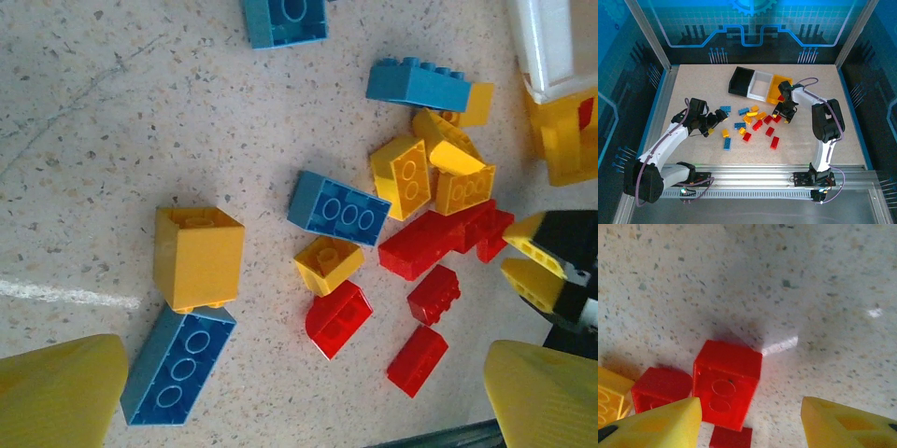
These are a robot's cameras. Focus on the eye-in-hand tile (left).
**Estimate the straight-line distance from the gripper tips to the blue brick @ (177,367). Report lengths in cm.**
12.1

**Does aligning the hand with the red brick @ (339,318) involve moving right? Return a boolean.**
true

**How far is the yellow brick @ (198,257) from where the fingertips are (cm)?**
8.2

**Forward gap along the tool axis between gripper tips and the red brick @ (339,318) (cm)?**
12.6

